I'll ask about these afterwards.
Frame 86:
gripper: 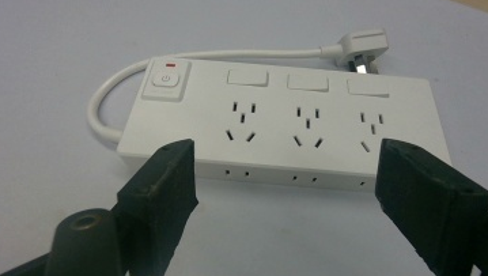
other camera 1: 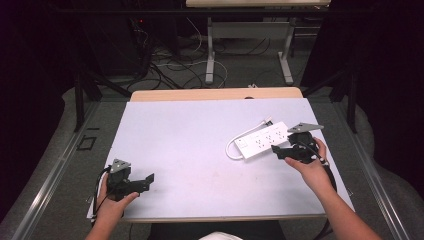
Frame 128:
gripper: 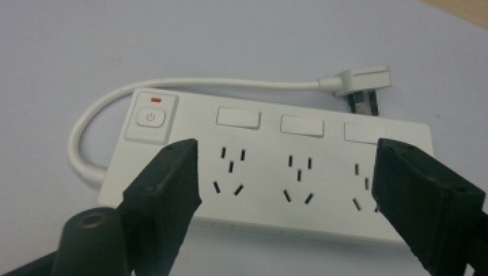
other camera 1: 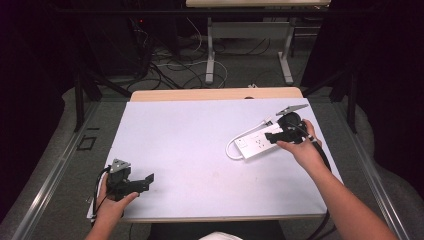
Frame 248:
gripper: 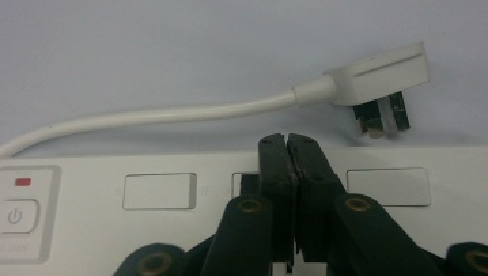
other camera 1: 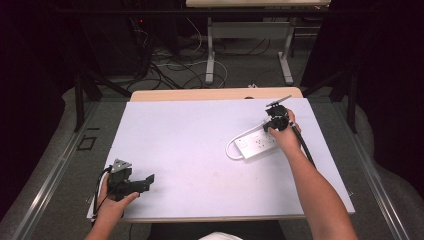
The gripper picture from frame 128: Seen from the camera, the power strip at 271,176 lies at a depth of 185 mm.
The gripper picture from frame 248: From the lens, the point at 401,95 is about 123 mm away.
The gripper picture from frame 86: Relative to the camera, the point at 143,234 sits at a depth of 70 mm.
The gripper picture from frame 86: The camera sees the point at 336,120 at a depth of 195 mm.
